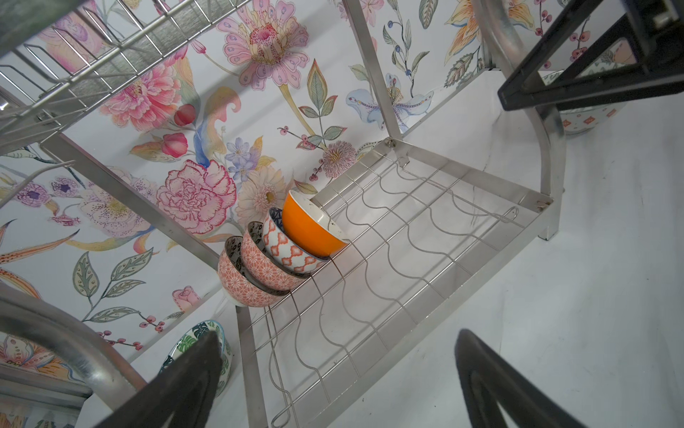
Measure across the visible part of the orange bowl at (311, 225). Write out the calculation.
True span ≈ 9.4 cm
Edges: (284, 205), (338, 251)
Span in the image = √((338 - 284)² + (251 - 205)²) = 71 px
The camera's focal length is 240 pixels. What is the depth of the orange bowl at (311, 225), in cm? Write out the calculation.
Distance = focal length × true span / span in the image = 240 × 9.4 / 71 = 31.8 cm
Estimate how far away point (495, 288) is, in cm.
27.2
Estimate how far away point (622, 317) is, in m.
0.211
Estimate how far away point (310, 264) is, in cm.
31.9
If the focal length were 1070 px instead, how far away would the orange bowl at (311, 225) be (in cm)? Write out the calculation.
Distance = focal length × true span / span in the image = 1070 × 9.4 / 71 = 141.7 cm
